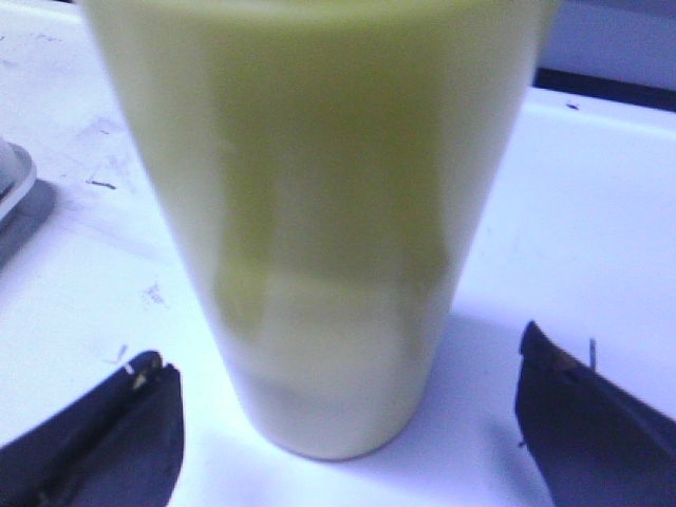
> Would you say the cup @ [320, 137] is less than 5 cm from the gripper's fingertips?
no
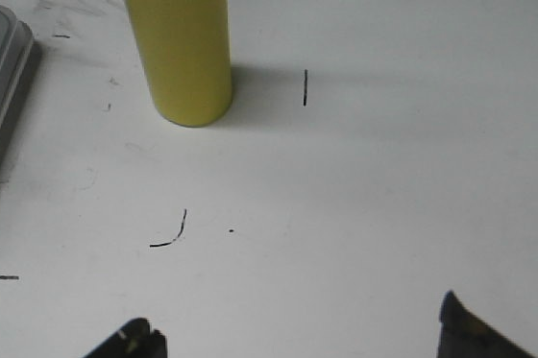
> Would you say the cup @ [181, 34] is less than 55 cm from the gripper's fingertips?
yes
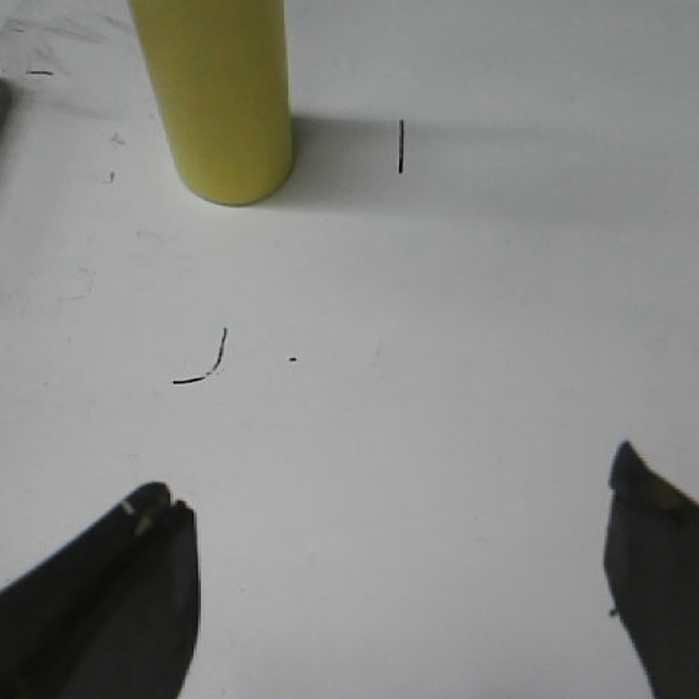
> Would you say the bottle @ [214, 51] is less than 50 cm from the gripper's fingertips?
yes
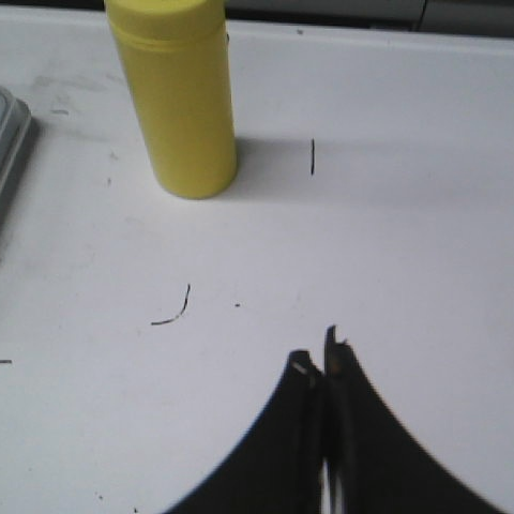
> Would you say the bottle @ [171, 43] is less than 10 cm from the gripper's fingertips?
no
